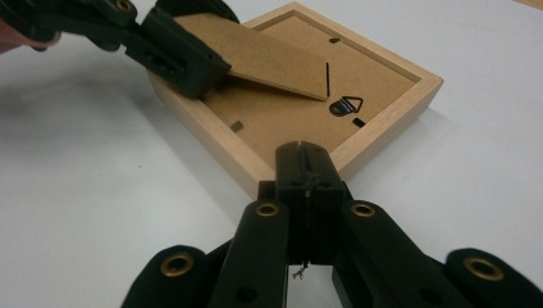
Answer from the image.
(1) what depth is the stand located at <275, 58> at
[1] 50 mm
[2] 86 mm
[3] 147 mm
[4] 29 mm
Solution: 3
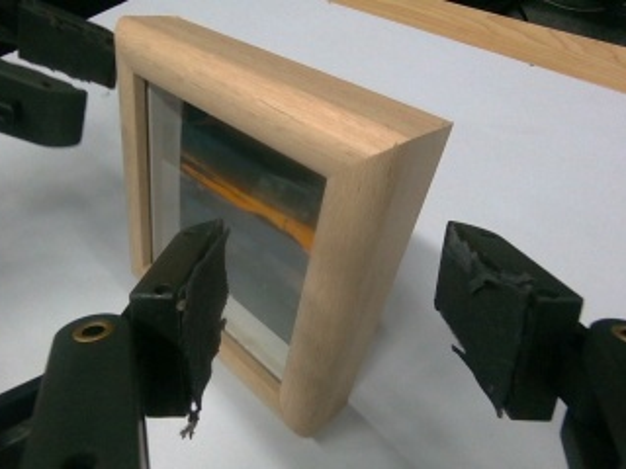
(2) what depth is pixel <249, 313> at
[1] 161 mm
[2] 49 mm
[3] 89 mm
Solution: 1
